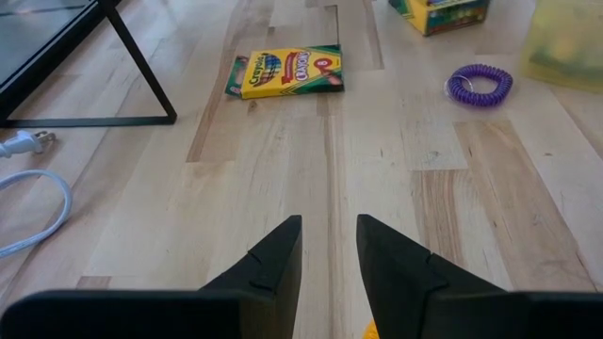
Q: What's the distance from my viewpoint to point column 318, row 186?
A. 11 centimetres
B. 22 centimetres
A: B
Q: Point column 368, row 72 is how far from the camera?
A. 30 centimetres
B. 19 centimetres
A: A
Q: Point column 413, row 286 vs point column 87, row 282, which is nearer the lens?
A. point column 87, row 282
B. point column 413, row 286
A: B
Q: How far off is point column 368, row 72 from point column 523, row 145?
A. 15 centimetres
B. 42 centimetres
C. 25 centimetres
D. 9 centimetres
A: A
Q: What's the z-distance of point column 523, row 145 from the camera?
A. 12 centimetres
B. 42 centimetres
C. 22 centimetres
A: C
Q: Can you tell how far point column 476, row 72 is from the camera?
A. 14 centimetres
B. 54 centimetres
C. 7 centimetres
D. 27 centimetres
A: D
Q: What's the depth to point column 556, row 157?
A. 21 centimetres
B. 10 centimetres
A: A
